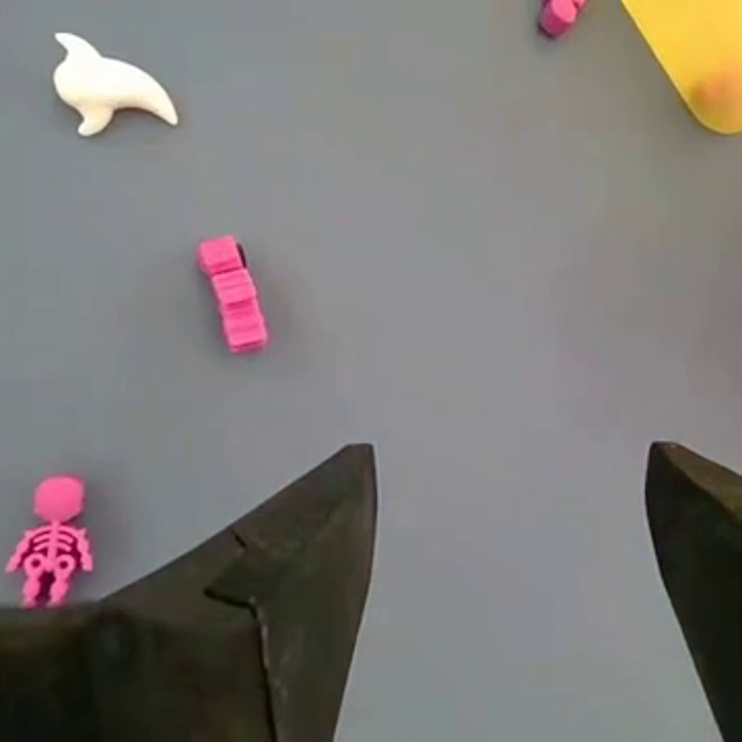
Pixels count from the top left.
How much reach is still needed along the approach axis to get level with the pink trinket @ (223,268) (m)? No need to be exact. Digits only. 0.10
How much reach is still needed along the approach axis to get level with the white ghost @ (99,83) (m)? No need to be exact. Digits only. 0.11
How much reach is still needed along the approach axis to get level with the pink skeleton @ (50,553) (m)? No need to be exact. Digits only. 0.04
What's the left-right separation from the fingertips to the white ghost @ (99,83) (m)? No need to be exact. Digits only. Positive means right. -0.11
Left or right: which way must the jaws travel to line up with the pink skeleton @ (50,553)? left
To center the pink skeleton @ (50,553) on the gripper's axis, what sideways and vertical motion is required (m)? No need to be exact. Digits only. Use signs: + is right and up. [-0.11, -0.05]
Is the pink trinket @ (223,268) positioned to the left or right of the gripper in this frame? left
